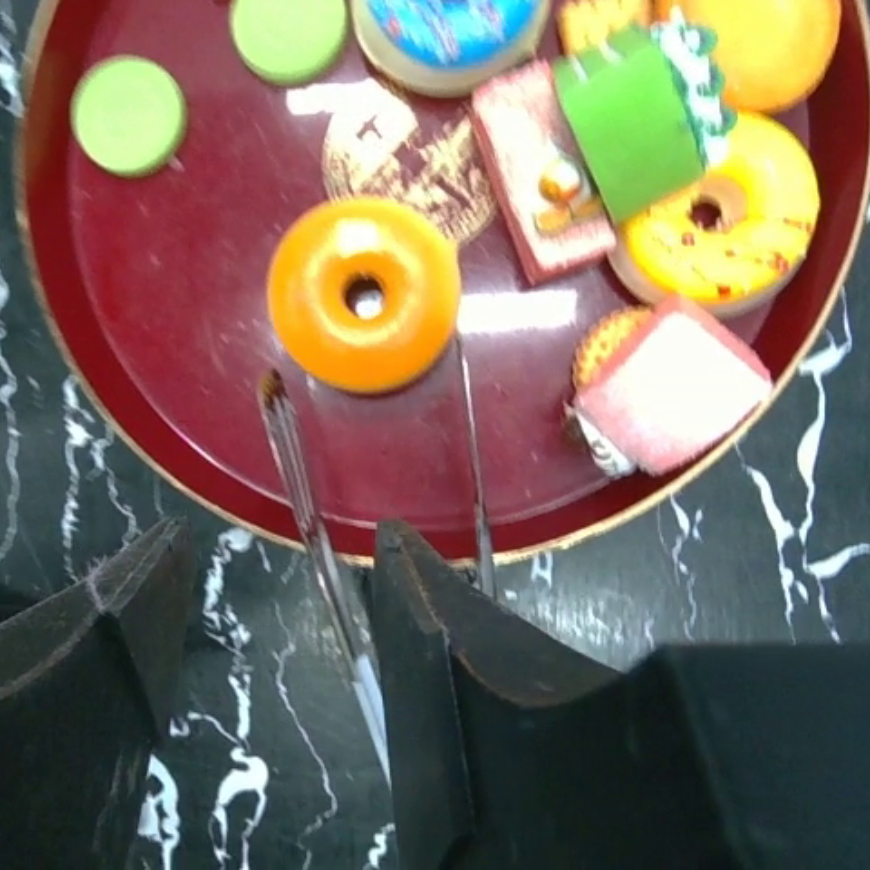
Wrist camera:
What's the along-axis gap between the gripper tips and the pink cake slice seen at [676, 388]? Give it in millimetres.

73 millimetres.

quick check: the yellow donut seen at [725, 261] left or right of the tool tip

Right.

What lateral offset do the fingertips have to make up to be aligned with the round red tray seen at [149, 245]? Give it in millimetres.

Left 58 millimetres.

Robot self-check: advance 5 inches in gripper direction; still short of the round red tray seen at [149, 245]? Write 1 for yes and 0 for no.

1

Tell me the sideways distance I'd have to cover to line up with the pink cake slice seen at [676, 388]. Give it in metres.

Right 0.112 metres.

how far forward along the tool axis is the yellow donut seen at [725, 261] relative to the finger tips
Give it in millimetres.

125 millimetres.

